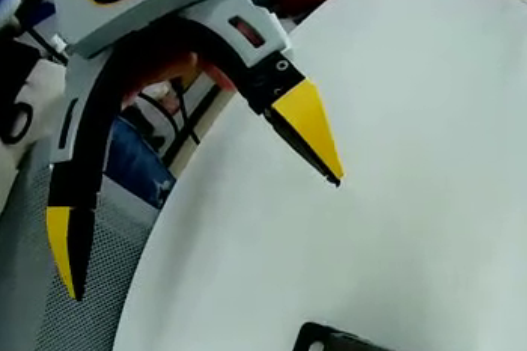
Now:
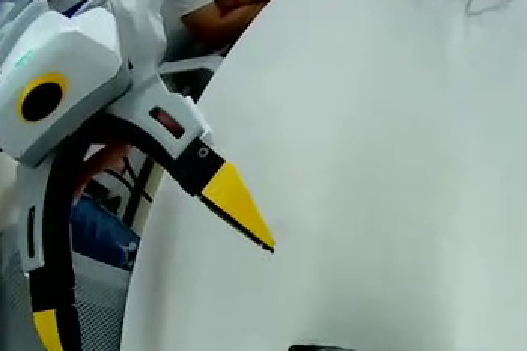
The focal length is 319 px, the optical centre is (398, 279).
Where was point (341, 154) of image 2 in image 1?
[398, 144]
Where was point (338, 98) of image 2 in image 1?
[405, 88]
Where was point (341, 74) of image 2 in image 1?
[412, 65]
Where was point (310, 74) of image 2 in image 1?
[382, 59]
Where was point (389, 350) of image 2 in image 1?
[404, 349]
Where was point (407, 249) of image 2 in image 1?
[445, 253]
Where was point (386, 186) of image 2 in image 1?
[437, 185]
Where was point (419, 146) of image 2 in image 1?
[477, 154]
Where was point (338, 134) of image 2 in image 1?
[399, 124]
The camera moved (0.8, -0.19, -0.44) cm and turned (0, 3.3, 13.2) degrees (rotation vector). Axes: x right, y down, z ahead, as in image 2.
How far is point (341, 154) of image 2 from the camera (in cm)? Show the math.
Same point in image 1: (398, 144)
Lens distortion: too large to triangulate
Depth ≈ 23.9 cm
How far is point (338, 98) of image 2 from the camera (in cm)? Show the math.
Same point in image 1: (405, 88)
Lens distortion: too large to triangulate
Depth ≈ 25.6 cm
